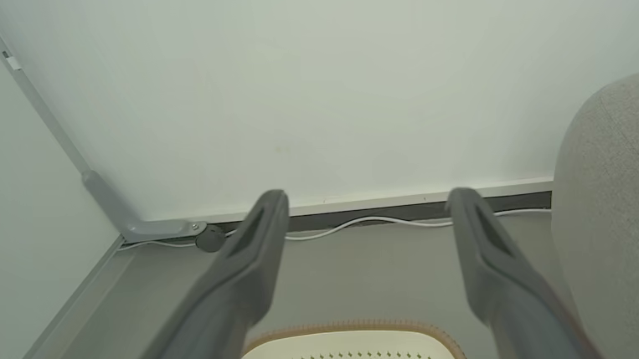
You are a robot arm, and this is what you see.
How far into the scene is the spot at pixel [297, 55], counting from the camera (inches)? ~25.0 in
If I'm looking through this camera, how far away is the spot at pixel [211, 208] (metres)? ~0.865 m
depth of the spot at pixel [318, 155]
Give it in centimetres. ~73.9 cm
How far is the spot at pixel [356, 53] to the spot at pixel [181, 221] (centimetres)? ~50.9 cm
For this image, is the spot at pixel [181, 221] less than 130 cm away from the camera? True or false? true
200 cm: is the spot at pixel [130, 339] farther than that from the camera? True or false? false
